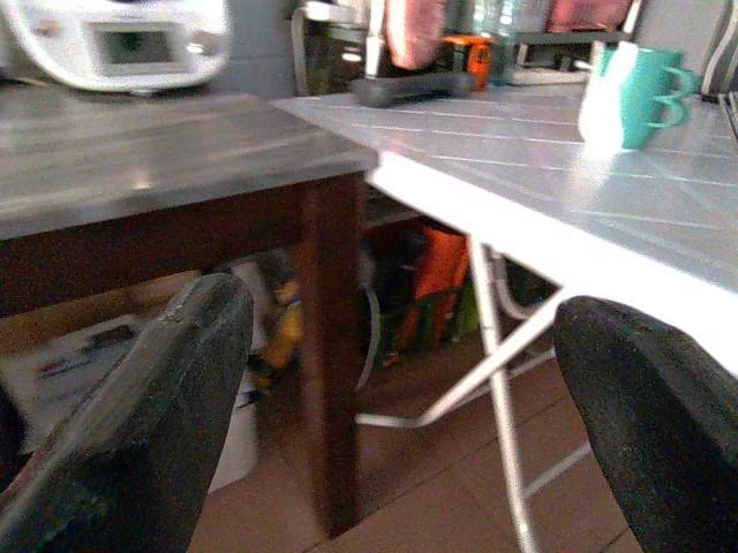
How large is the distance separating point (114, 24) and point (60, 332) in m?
0.513

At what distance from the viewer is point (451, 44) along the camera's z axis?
0.733 metres

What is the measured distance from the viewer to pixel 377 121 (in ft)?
1.794

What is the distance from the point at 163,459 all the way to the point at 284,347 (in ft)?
2.959

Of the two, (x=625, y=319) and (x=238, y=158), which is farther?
(x=238, y=158)

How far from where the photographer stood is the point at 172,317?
7.7cm

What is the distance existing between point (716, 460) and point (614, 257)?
0.240 m

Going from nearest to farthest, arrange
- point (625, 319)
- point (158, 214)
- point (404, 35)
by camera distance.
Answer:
1. point (625, 319)
2. point (158, 214)
3. point (404, 35)

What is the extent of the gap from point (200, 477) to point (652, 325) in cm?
7.9

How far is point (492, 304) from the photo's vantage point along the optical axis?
25.25 inches

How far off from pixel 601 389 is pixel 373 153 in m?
0.386

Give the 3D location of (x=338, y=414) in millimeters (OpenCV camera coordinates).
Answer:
(-48, 191, 647)

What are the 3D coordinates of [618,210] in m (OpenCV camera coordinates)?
(0.167, -0.045, 0.316)

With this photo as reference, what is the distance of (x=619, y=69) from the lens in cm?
42.6

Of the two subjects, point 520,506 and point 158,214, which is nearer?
point 158,214

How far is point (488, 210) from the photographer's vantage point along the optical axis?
35.3 centimetres

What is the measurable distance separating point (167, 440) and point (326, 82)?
3.011 feet

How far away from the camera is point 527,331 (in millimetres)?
597

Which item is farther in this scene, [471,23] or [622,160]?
[471,23]

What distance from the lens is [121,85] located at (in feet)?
2.045

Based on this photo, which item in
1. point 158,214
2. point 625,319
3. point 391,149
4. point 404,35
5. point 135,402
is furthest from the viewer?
point 404,35

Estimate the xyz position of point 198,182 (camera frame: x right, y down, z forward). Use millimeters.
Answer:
(-137, -74, 367)

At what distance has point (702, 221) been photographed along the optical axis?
299 mm
